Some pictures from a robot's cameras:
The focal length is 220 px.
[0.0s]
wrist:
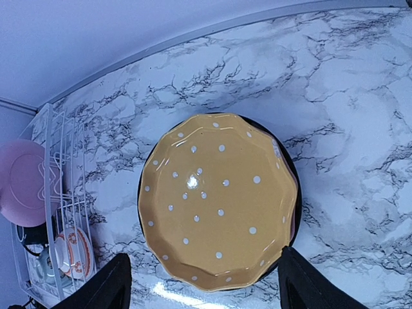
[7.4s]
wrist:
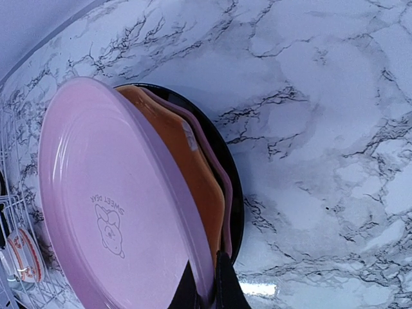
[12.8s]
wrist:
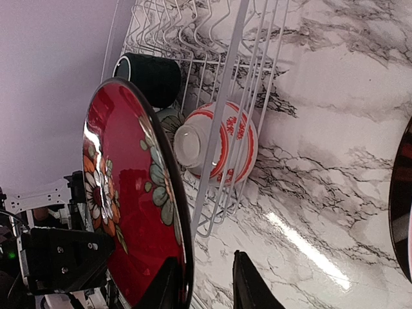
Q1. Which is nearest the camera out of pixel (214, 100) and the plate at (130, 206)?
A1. plate at (130, 206)

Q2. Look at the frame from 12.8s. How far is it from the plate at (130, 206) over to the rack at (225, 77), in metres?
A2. 0.121

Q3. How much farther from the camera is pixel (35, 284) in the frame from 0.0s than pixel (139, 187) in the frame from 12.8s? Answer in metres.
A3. 0.435

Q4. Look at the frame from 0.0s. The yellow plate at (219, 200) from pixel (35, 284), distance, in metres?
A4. 0.837

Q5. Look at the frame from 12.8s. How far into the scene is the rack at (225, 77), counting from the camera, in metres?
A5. 0.171

